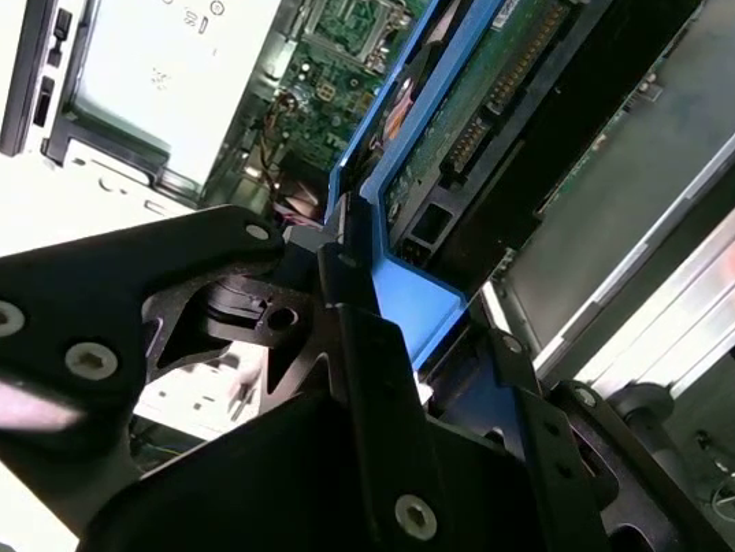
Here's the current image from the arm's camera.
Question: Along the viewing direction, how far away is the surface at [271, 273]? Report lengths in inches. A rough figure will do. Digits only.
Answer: 4

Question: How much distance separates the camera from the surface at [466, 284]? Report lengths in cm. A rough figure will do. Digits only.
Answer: 14

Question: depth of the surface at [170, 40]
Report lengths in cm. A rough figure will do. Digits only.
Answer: 26

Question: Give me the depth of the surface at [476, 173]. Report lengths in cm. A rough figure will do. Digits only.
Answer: 13

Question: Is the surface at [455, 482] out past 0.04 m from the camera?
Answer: Yes

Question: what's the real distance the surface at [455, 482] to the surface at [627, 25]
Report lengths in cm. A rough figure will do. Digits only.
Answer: 10

